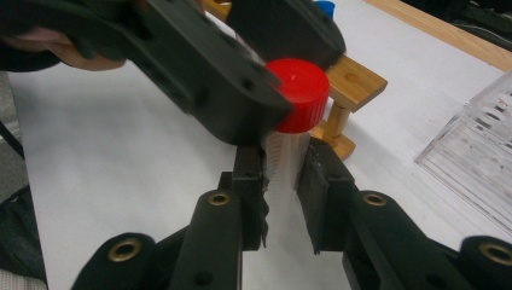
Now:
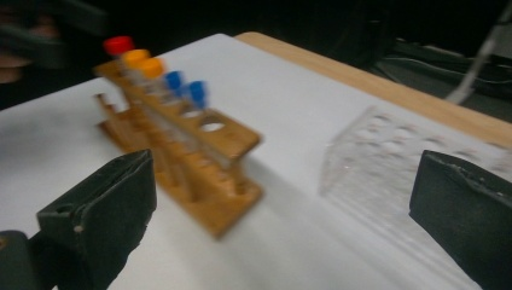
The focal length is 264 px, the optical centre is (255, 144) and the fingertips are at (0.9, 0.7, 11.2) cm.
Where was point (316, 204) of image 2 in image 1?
[411, 172]
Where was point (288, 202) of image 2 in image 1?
[378, 164]
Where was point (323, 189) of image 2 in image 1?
[424, 157]
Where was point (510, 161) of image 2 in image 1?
out of view
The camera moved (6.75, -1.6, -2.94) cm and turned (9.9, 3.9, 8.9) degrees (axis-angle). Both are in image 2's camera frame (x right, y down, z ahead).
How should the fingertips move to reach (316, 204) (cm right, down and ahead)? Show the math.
Same point in image 1: (411, 172)
Lens distortion: small
Corrected for the turn = (411, 172) rotated by (-9.9, -3.9, -8.9) degrees = (397, 194)
Shift in x = 397 - 316 = 81 px
Pixels from centre = 397 - 255 = 142 px
Depth = (focal length · move right - pixels from centre · move ahead) / shift = (264 · 6.75 - 142 · (-2.94)) / 81 = (1782 - (-417.48)) / 81 = 2199.48 / 81 = 27.2 cm
Right of the camera = (x - centre x) · depth / focal length = (316 - 255) · 27.2 / 264 = 6.3 cm
Down from the camera = (y - centre y) · depth / focal length = (204 - 144) · 27.2 / 264 = 6.2 cm
Offset = (right, down, depth) - fingertips = (6.3, 6.2, 27.2) - (0.9, 0.7, 11.2) = (5.4, 5.5, 16.0) cm
If I closed now, would that point be between the fingertips? no
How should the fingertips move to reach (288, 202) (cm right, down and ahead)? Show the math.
Same point in image 1: (378, 164)
Lens distortion: small
Corrected for the turn = (378, 164) rotated by (-9.9, -3.9, -8.9) degrees = (364, 191)
Shift in x = 364 - 288 = 76 px
Pixels from centre = 364 - 255 = 109 px
Depth = (focal length · move right - pixels from centre · move ahead) / shift = (264 · 6.75 - 109 · (-2.94)) / 76 = (1782 - (-320.46)) / 76 = 2102.46 / 76 = 27.7 cm
Right of the camera = (x - centre x) · depth / focal length = (288 - 255) · 27.7 / 264 = 3.5 cm
Down from the camera = (y - centre y) · depth / focal length = (202 - 144) · 27.7 / 264 = 6.1 cm
Offset = (right, down, depth) - fingertips = (3.5, 6.1, 27.7) - (0.9, 0.7, 11.2) = (2.6, 5.4, 16.5) cm
If I closed now, would that point be between the fingertips? no
